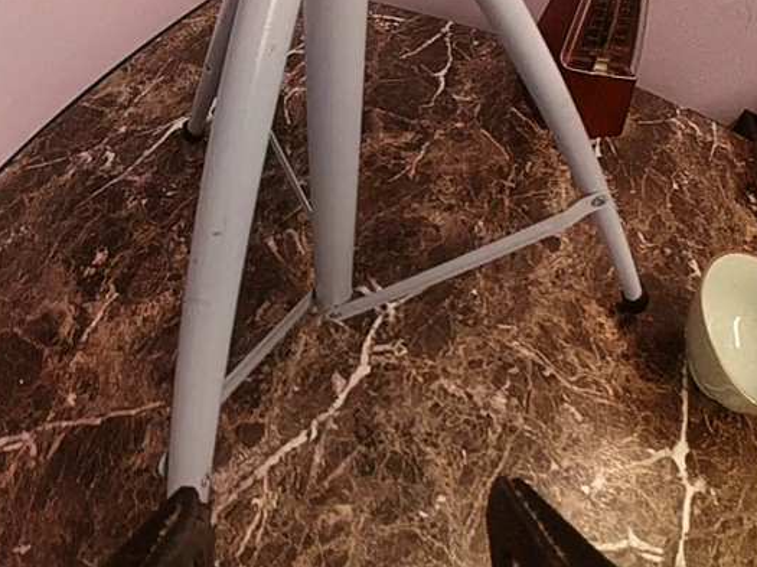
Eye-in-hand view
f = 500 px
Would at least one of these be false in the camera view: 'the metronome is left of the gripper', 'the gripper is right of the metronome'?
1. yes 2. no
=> 1
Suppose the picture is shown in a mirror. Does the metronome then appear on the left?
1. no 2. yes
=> 2
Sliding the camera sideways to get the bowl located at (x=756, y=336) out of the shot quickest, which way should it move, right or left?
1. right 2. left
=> 2
